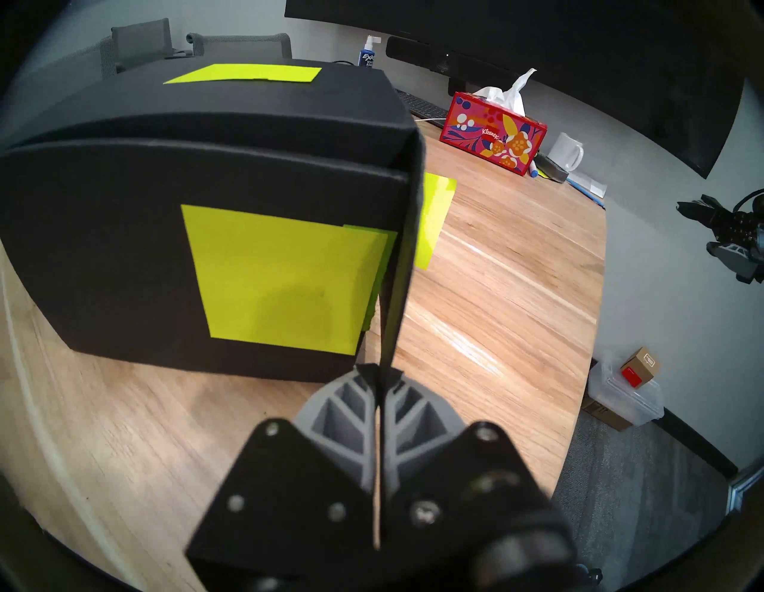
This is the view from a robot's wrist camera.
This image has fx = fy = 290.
Hey, could you tell me where the mug sits relative to the gripper camera? Give me x, y, z in metres, with the axes defined as x right, y up, z backward. 0.555, 0.419, -0.783
